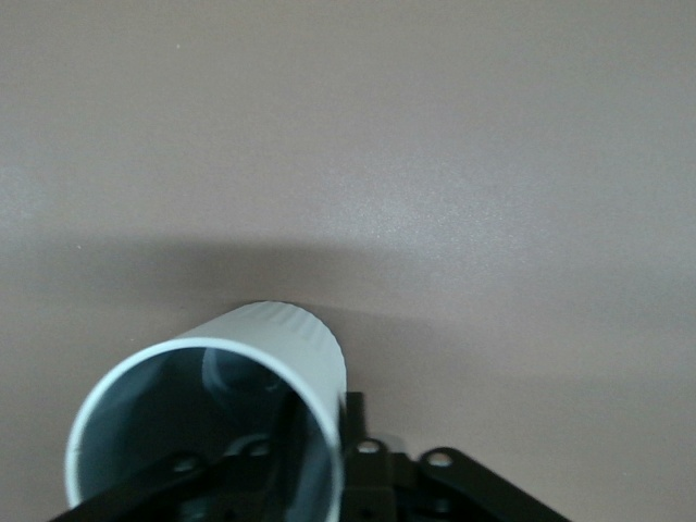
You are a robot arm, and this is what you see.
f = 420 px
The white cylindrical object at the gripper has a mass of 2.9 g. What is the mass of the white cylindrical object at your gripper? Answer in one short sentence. The white cylindrical object has a mass of 2.9 g.
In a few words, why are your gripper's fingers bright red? They aren't red; they're black.
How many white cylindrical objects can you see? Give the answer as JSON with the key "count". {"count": 1}
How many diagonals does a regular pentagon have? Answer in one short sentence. A regular pentagon has five diagonals.
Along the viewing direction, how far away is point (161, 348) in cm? 13.0 centimeters
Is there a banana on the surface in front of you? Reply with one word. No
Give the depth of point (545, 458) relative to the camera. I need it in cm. 21.7 centimeters
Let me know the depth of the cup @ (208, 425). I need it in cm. 20.1 centimeters
